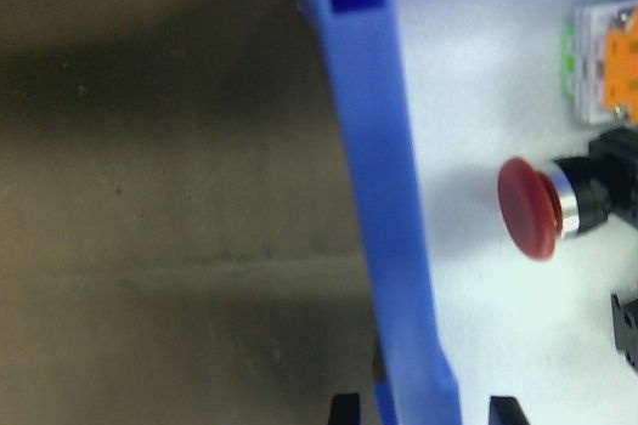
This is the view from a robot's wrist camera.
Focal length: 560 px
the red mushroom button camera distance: 8 inches
